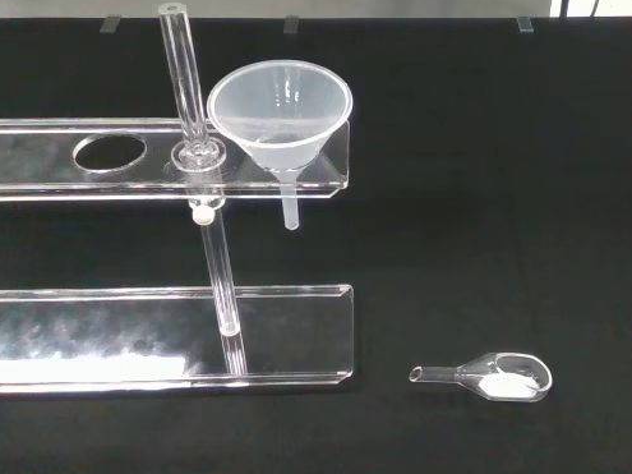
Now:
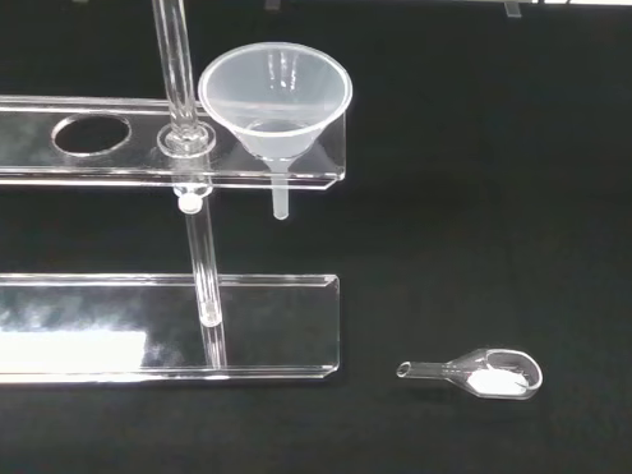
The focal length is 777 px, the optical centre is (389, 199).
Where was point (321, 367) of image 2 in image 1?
[335, 373]
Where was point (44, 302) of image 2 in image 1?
[72, 316]
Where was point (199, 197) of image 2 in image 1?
[213, 209]
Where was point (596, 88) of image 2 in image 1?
[608, 98]
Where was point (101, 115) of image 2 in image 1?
[119, 135]
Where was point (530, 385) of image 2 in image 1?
[540, 387]
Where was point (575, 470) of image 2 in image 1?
[585, 469]
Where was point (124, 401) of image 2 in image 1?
[147, 408]
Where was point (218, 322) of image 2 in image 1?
[237, 332]
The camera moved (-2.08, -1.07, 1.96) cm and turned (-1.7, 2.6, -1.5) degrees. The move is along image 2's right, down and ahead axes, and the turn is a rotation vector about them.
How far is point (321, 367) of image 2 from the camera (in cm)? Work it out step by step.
Same point in image 1: (335, 373)
Lens distortion: small
Without the rotation = (335, 373) rotated by (1.7, -2.6, 1.5) degrees = (296, 348)
Shift in x = 296 - 321 = -25 px
Pixels from centre = 296 - 389 = -93 px
Depth = (focal length * move right - pixels from centre * move ahead) / shift = (777 * (-2.08) - (-93) * 1.96) / (-25) = (-1616.16 - (-182.28)) / (-25) = -1433.88 / (-25) = 57.4 cm
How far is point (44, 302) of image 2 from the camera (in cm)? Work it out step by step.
Same point in image 1: (72, 316)
Lens distortion: small
Without the rotation = (72, 316) rotated by (1.7, -2.6, 1.5) degrees = (29, 286)
Shift in y = 286 - 302 = -16 px
Pixels from centre = 286 - 199 = 87 px
Depth = (focal length * move down - pixels from centre * move ahead) / shift = (777 * (-1.07) - 87 * 1.96) / (-16) = (-831.39 - 170.52) / (-16) = -1001.91 / (-16) = 62.6 cm
